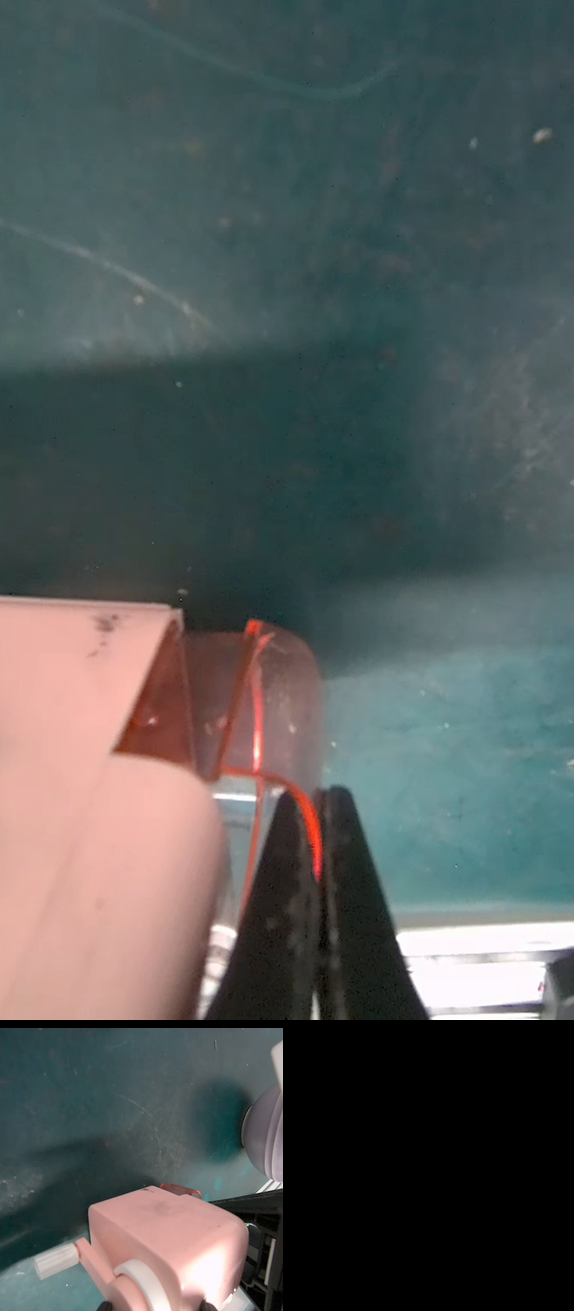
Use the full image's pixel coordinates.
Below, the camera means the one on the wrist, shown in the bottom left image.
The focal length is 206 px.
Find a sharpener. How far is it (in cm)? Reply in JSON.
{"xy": [164, 1248], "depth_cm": 8.6}
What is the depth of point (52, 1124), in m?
0.098
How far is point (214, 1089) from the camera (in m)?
0.182
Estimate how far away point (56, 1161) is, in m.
0.104
